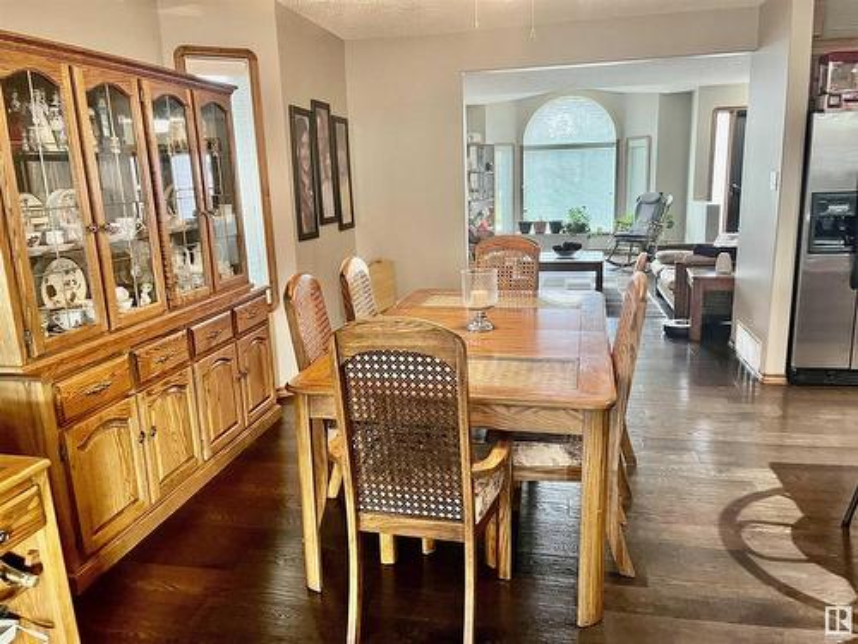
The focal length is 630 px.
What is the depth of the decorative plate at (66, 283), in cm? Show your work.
Edge pixels: (64, 257), (64, 308)
True span ≈ 18.2 cm
Span in the image = 308 - 257 = 51 px
Depth = focal length · true span / span in the image = 630 · 18.2 / 51 = 224.8 cm
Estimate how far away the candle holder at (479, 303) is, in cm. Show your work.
Edge pixels: (479, 267), (481, 332)
True span ≈ 26.3 cm
Span in the image = √((481 - 479)² + (332 - 267)²) = 65 px
Depth = focal length · true span / span in the image = 630 · 26.3 / 65 = 254.9 cm
